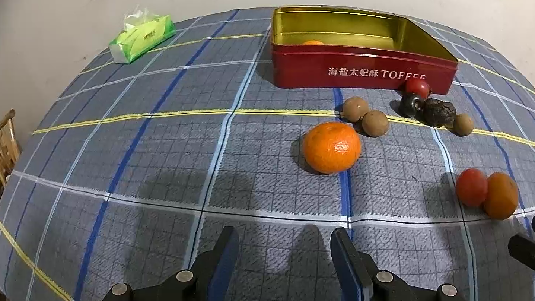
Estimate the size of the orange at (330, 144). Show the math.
Real size: about 3.7 cm
Opposite edges: (326, 122), (336, 172)
Size in pixels = sqrt((336 - 326)^2 + (172 - 122)^2) = 51 px
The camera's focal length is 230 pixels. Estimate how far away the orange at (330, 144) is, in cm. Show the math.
Depth = focal length * real size / size in pixels = 230 * 3.7 / 51 = 16.7 cm
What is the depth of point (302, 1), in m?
0.57
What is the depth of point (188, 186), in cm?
17.4
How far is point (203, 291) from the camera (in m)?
0.07
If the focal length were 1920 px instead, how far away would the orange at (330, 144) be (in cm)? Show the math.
Depth = focal length * real size / size in pixels = 1920 * 3.7 / 51 = 139.3 cm
